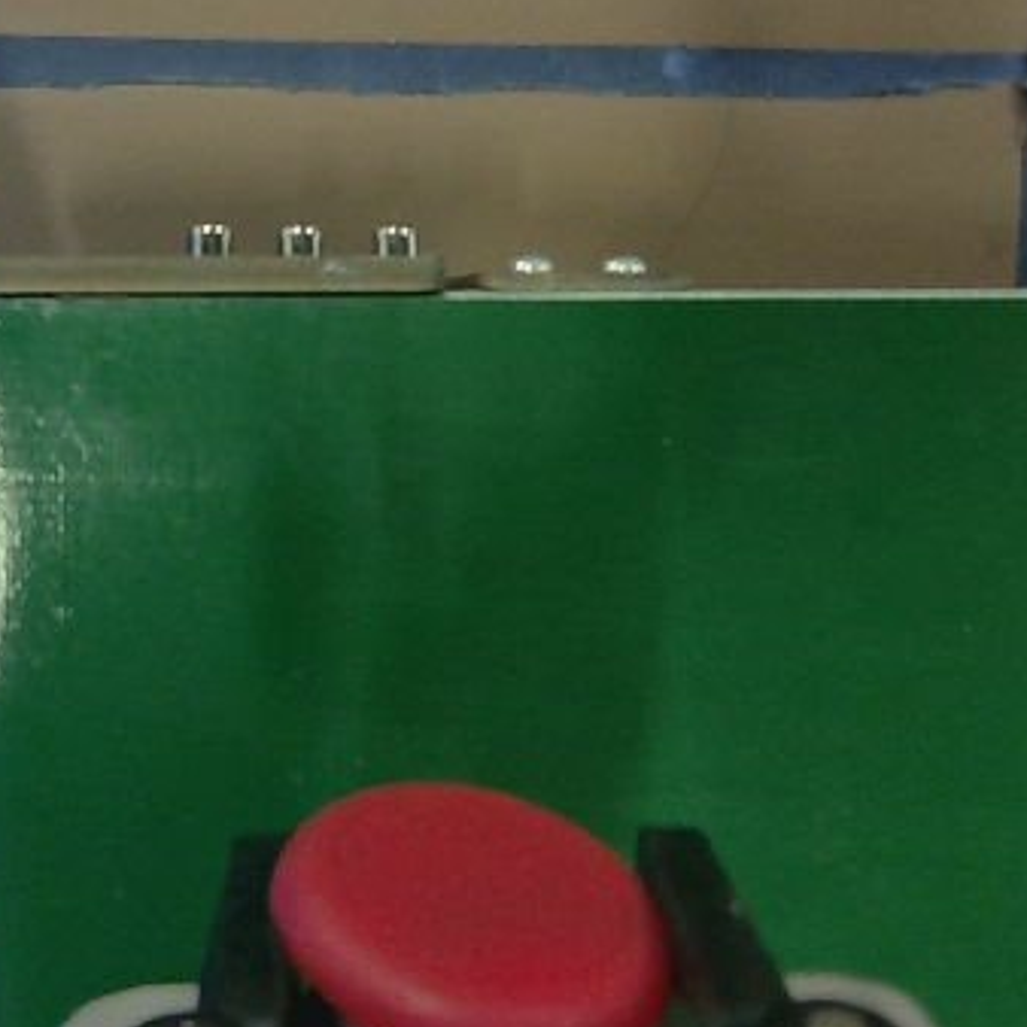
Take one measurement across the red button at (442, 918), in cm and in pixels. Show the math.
Physical span ≈ 3.8 cm
Endpoints: (285, 856), (663, 1007)
Apparent span = sqrt((663 - 285)^2 + (1007 - 856)^2) = 407 px
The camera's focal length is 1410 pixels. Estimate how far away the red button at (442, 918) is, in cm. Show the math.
Depth = focal length * physical span / apparent span = 1410 * 3.8 / 407 = 13.2 cm
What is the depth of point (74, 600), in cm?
20.7
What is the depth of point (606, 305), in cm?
20.9
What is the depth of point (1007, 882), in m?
0.221
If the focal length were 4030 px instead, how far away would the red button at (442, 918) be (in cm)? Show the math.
Depth = focal length * physical span / apparent span = 4030 * 3.8 / 407 = 37.6 cm
